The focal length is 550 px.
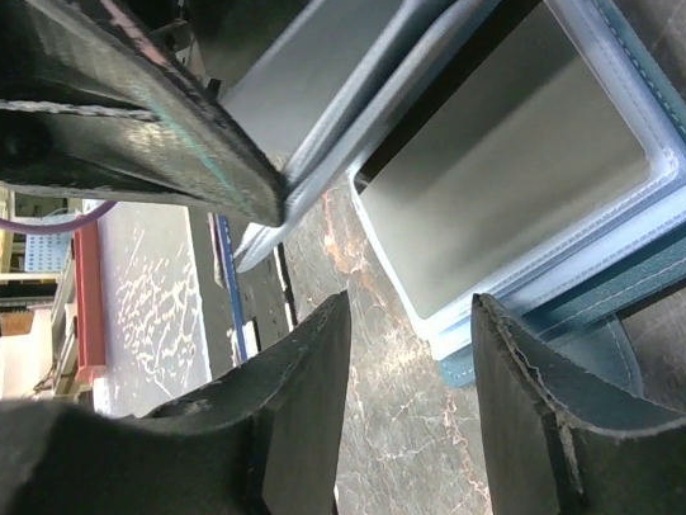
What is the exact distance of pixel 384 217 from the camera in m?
0.181

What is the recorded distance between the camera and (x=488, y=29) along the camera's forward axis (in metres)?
0.136

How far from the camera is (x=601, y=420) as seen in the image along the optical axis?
0.064 meters

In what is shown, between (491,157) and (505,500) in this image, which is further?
(491,157)

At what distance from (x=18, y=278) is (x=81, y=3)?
12.903 feet

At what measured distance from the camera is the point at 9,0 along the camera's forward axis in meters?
0.129

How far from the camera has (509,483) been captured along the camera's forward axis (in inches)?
3.40

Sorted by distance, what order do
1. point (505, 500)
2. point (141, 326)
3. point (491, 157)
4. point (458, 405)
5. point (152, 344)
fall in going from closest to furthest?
point (505, 500)
point (491, 157)
point (458, 405)
point (152, 344)
point (141, 326)

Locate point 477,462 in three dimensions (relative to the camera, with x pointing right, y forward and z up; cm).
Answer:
(4.3, 17.1, -6.5)

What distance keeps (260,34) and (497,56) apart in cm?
7.8

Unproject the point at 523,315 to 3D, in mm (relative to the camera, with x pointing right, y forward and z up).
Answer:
(47, 138, -15)

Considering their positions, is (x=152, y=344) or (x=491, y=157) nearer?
(x=491, y=157)

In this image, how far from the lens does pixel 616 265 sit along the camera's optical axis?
0.115 m

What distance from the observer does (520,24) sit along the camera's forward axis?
0.127 m

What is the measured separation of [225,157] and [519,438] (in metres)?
0.085

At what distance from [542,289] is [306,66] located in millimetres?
76

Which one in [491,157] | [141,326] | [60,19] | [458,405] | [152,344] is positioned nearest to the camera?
[60,19]

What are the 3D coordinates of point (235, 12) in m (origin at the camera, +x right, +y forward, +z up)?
(-0.033, 0.173, 0.076)

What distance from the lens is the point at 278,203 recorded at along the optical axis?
12.8 centimetres

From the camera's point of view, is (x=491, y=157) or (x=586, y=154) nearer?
(x=586, y=154)

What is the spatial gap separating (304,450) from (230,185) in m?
0.067

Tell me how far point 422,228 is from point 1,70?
0.376 feet

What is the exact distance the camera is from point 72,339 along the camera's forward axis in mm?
752
